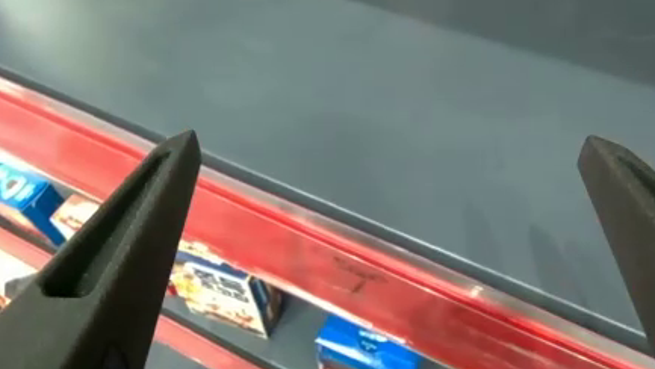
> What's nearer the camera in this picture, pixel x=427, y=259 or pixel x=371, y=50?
pixel x=427, y=259
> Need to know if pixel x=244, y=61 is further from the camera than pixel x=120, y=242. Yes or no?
yes
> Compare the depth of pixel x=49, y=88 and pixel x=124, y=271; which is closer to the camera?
pixel x=124, y=271
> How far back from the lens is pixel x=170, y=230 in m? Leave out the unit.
0.104
